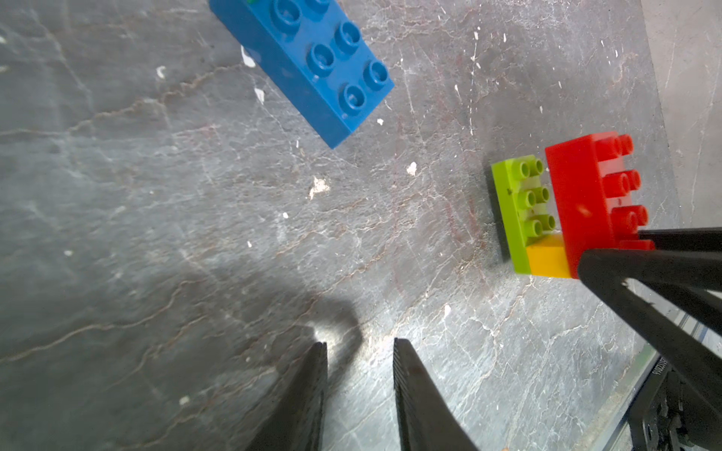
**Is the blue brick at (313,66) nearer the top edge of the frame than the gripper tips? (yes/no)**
yes

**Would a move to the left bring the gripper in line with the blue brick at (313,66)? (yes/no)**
yes

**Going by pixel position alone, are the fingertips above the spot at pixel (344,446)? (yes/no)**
yes

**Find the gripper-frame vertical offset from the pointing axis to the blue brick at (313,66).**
up 0.092 metres

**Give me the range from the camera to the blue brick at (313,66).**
approx. 0.086 metres

